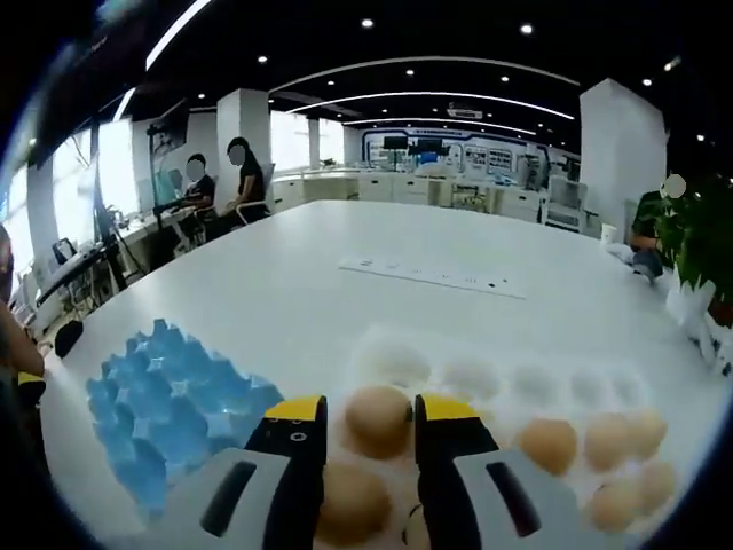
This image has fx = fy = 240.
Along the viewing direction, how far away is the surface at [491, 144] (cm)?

around 527.7 cm

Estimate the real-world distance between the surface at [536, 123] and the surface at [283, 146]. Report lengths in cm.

around 635.2 cm

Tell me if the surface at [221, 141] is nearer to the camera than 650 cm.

yes

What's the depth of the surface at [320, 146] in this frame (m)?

around 5.505 m

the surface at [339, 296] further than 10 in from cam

yes

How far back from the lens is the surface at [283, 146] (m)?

around 4.826 m

